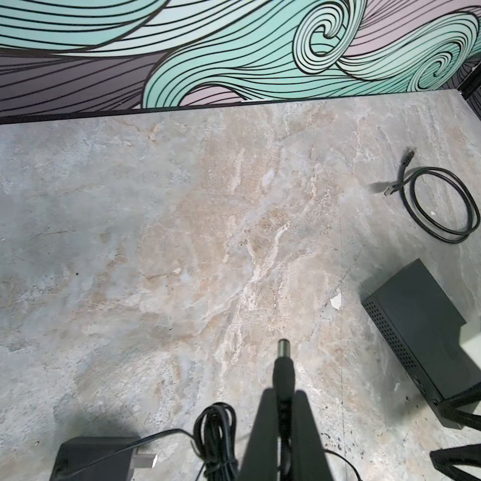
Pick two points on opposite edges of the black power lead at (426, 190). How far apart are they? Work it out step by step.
Actual span ≈ 16.1 cm
Endpoints: (400, 166), (472, 232)
Apparent span = √((472 - 400)² + (232 - 166)²) = 98 px
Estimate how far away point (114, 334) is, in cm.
25.5
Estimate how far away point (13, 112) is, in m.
0.32
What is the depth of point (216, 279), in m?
0.30
